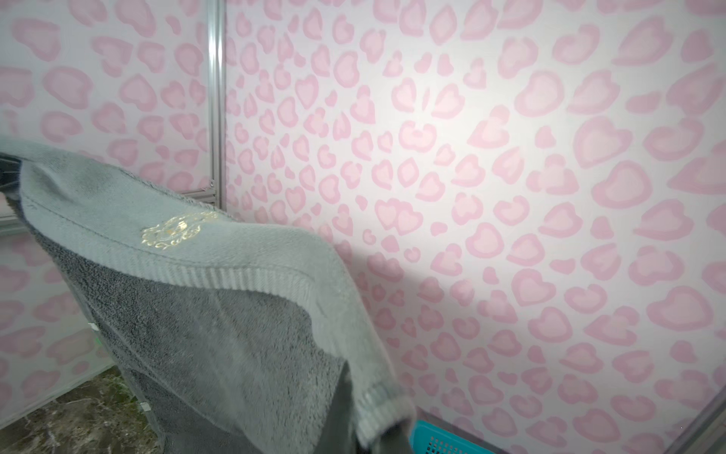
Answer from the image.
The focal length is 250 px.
depth at point (559, 293) (meters):
0.484
range to point (60, 341) (meters):
0.617
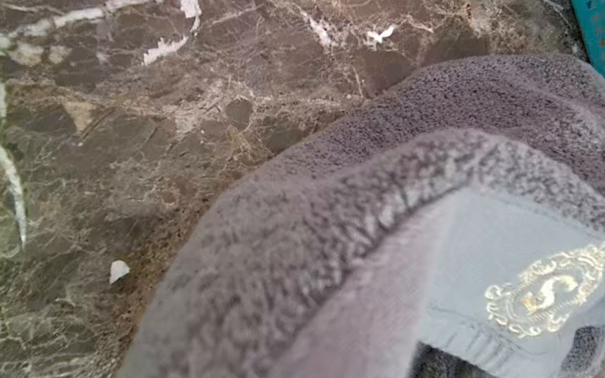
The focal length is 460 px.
depth at point (136, 38) (meters):
0.237
range to point (32, 164) (meters):
0.208
